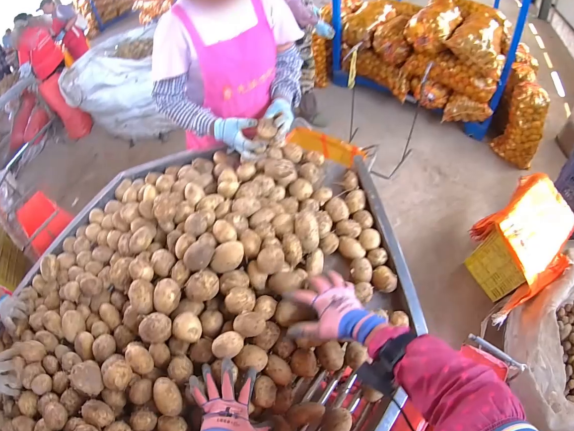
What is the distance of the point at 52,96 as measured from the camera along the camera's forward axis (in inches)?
74.95

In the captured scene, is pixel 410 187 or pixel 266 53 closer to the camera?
pixel 266 53

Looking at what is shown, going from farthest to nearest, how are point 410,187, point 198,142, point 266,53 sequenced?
point 410,187 → point 198,142 → point 266,53

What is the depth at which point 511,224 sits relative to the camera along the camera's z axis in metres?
0.96

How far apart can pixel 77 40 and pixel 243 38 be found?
293.9cm

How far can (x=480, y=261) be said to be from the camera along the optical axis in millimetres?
1281

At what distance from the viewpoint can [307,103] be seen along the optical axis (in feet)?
6.61

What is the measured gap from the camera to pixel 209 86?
76.4 centimetres

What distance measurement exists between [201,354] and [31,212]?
1.15 metres

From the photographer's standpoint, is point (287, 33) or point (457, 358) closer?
point (457, 358)

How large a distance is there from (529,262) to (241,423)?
1091mm

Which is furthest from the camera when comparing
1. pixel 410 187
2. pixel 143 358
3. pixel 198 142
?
pixel 410 187

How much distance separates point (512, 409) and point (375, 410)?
1.142 feet

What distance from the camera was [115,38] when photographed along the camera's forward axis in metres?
2.06

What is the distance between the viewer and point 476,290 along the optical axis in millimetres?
1346

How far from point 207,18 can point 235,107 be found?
0.28m

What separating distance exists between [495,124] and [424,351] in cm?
228.8

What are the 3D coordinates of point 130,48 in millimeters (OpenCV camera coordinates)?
(-1267, -1369, 1973)

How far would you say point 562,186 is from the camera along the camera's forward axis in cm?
126.1

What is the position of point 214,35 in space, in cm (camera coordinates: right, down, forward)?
(-18.7, -47.2, 68.1)

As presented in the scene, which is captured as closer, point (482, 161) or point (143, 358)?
point (143, 358)

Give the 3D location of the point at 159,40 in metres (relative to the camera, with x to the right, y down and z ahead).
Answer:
(-0.329, -0.457, 0.647)

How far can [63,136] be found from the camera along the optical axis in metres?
2.58
